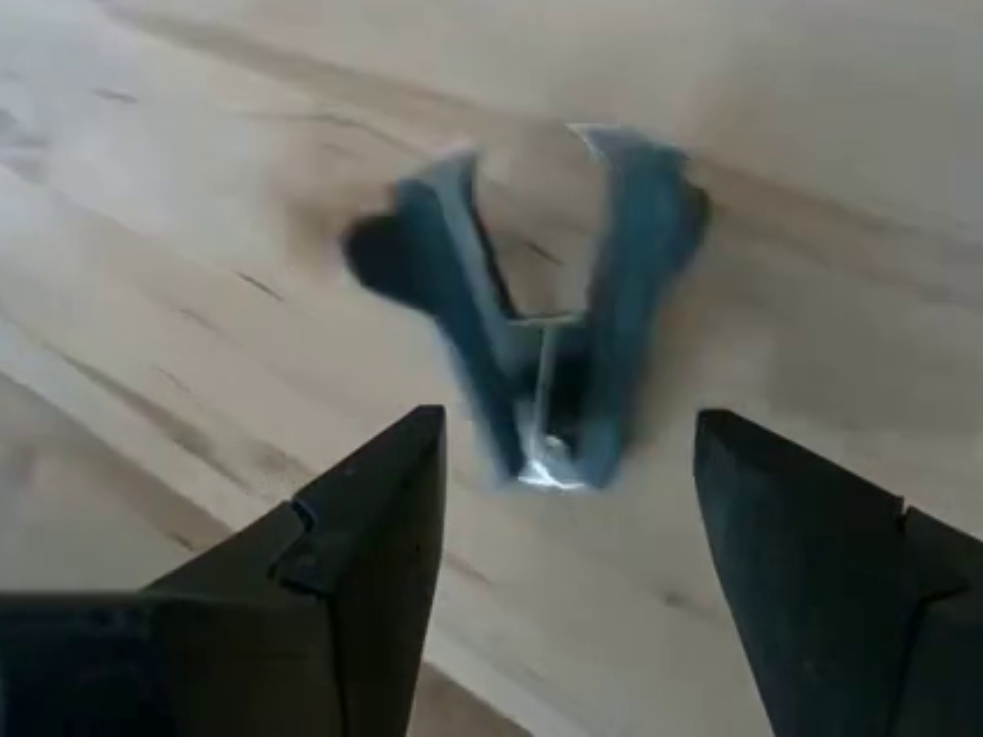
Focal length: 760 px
fingertip plane to the dark blue-grey staple remover at (628, 289) = 0.8 inches
the dark blue-grey staple remover at (628, 289) alignment move from the gripper's centerline = 0.3 inches right, 0.8 inches up
